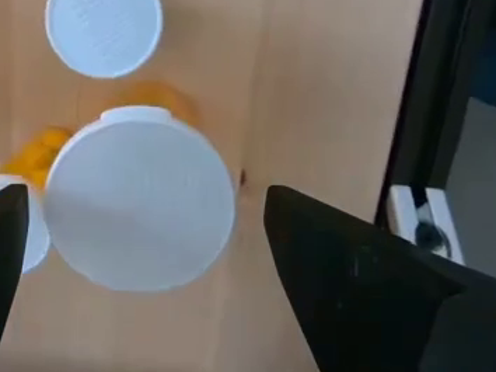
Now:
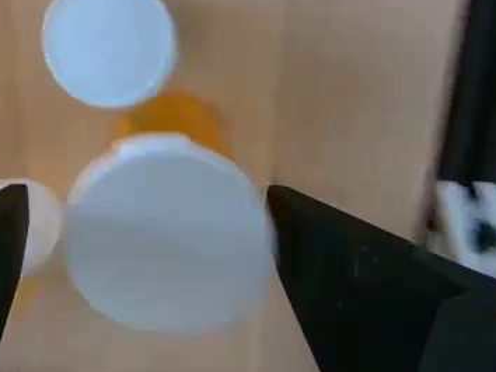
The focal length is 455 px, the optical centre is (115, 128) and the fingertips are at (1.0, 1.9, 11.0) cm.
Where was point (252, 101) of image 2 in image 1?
[228, 96]
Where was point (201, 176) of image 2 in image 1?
[179, 146]
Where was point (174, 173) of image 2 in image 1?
[155, 142]
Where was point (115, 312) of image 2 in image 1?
[92, 270]
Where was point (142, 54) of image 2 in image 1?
[135, 31]
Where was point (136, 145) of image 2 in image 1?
[121, 113]
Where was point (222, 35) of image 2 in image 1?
[204, 32]
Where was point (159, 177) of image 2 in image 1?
[140, 145]
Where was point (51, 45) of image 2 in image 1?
[53, 17]
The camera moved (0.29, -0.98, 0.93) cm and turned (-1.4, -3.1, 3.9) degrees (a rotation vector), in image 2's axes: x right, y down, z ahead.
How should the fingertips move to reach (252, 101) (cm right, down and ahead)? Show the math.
Same point in image 1: (228, 96)
Lens distortion: small
With the camera's turn undone = (228, 96) rotated by (1.4, 3.1, -3.9) degrees = (252, 76)
Disparity in y = 76 − 101 = -25 px
Pixels from centre = 76 − 128 = -52 px
Depth = (focal length × move down − pixels from centre × move ahead) ÷ disparity = (455 × (-0.98) − (-52) × 0.93) ÷ (-25) = (-445.9 − (-48.36)) ÷ (-25) = -397.54 ÷ (-25) = 15.9 cm
Right of the camera = (x − centre x) × depth ÷ focal length = (252 − 115) × 15.9 ÷ 455 = 4.8 cm
Down from the camera = (y − centre y) × depth ÷ focal length = (101 − 128) × 15.9 ÷ 455 = -0.9 cm
Offset = (right, down, depth) − fingertips = (4.8, -0.9, 15.9) − (1.0, 1.9, 11.0) = (3.8, -2.8, 4.9) cm
Between the fingers? no
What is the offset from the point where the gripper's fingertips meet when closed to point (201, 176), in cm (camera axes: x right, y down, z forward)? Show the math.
Same point in image 1: (179, 146)
Lens distortion: small
With the camera's turn undone = (179, 146) rotated by (1.4, 3.1, -3.9) degrees = (205, 130)
Disparity in y = 130 − 176 = -46 px
Pixels from centre = 130 − 128 = 2 px
Depth = (focal length × move down − pixels from centre × move ahead) ÷ disparity = (455 × (-0.98) − 2 × 0.93) ÷ (-46) = (-445.9 − 1.86) ÷ (-46) = -447.76 ÷ (-46) = 9.7 cm
Right of the camera = (x − centre x) × depth ÷ focal length = (201 − 115) × 9.7 ÷ 455 = 1.8 cm
Down from the camera = (y − centre y) × depth ÷ focal length = (176 − 128) × 9.7 ÷ 455 = 1.0 cm
Offset = (right, down, depth) − fingertips = (1.8, 1.0, 9.7) − (1.0, 1.9, 11.0) = (0.8, -0.9, -1.3) cm
Between the fingers? maybe
